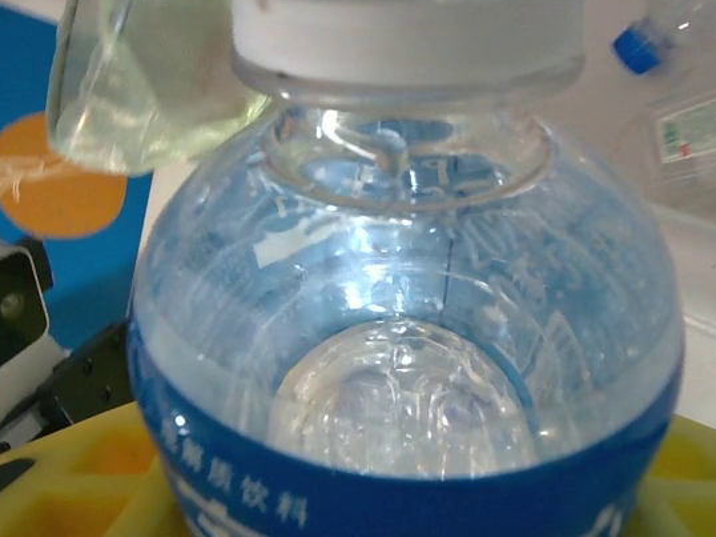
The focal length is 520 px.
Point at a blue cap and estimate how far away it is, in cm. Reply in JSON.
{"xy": [635, 49], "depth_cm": 33.2}
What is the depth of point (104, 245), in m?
0.699
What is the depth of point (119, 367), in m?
0.231
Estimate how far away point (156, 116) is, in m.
0.387
